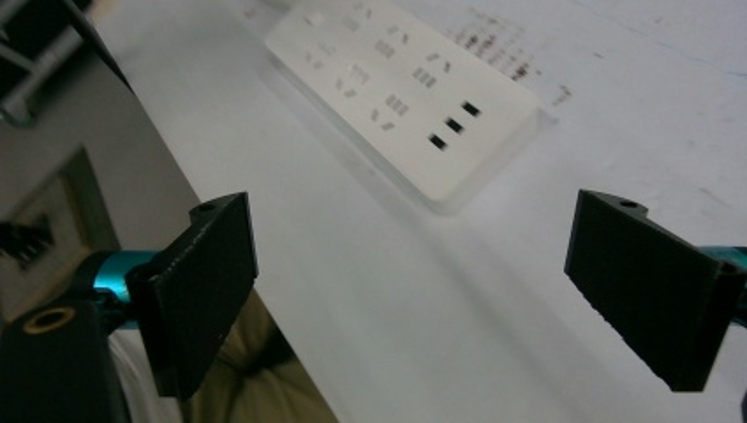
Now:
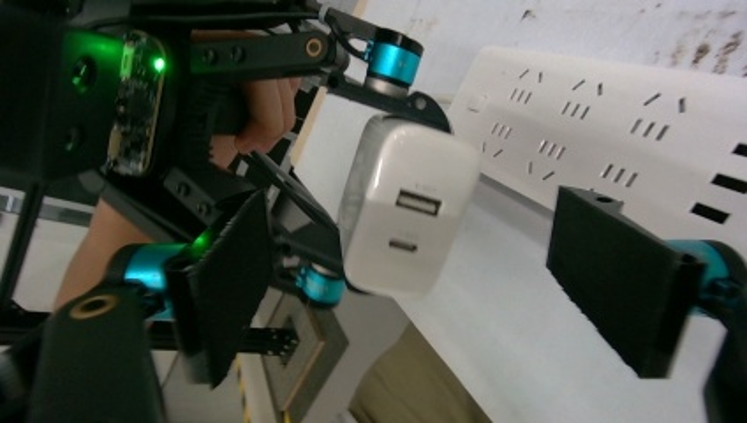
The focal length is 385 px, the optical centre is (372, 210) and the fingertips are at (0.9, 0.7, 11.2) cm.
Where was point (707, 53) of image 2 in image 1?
[475, 43]
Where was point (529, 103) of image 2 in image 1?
[355, 32]
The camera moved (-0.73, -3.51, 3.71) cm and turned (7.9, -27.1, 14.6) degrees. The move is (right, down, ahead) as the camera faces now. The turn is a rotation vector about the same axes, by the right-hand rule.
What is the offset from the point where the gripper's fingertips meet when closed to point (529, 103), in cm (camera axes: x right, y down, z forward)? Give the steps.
Same point in image 1: (355, 32)
Lens distortion: small
Without the rotation = (355, 32) rotated by (-7.9, 27.1, -14.6) degrees = (501, 70)
Shift in y = 70 - 103 = -33 px
Pixels from centre = 70 - 210 = -140 px
Depth = (focal length × move down - pixels from centre × move ahead) / shift = (385 × (-3.51) - (-140) × 3.71) / (-33) = (-1351.35 - (-519.4)) / (-33) = -831.95 / (-33) = 25.2 cm
Right of the camera = (x - centre x) × depth / focal length = (529 - 372) × 25.2 / 385 = 10.3 cm
Down from the camera = (y - centre y) × depth / focal length = (103 - 210) × 25.2 / 385 = -7.0 cm
Offset = (right, down, depth) - fingertips = (10.3, -7.0, 25.2) - (0.9, 0.7, 11.2) = (9.4, -7.7, 14.0) cm
Would the fingertips close on that exact spot? no
